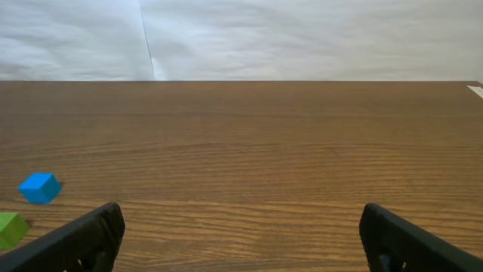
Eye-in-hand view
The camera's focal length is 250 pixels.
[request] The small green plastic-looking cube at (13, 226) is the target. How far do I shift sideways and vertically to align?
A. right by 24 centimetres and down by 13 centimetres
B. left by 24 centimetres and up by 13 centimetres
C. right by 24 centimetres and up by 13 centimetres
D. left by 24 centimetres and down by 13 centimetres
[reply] D
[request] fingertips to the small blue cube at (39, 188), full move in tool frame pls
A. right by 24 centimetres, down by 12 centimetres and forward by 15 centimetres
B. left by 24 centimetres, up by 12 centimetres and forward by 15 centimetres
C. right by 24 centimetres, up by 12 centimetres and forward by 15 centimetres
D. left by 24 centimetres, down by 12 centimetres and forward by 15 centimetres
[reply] D
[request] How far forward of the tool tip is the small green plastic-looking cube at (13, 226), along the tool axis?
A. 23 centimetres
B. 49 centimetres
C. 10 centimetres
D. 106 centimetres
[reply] C
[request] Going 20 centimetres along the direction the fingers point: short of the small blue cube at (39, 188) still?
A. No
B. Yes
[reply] A
